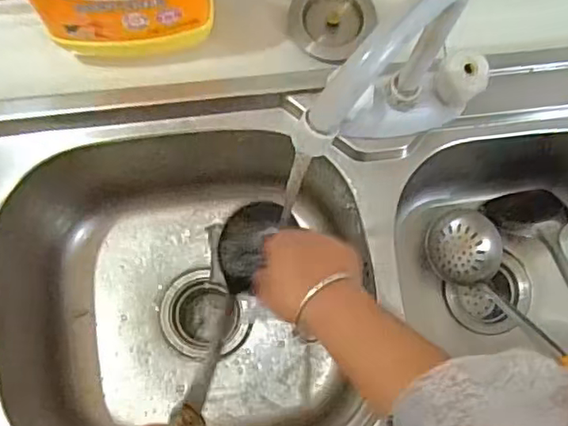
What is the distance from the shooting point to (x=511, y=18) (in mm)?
637

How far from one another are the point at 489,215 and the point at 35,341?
0.55 meters

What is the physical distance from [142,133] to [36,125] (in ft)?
0.33

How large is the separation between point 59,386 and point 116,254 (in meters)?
0.17

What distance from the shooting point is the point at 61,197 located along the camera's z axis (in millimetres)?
627

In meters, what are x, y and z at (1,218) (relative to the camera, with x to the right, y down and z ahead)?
(-0.263, 0.010, 0.561)

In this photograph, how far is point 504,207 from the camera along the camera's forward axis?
0.72 m

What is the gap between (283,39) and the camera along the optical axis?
59.8cm

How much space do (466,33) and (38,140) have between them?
1.466 feet

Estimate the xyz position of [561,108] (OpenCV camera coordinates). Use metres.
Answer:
(0.280, -0.101, 0.588)

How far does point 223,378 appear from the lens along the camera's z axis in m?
0.67

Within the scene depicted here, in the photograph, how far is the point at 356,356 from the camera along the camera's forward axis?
399 mm

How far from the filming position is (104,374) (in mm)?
665

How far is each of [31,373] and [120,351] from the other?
0.10 meters

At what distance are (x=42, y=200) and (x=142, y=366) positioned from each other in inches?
8.61

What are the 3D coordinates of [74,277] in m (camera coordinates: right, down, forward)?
(-0.239, 0.079, 0.673)

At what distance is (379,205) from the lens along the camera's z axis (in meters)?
0.56

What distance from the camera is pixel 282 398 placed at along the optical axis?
66.0cm
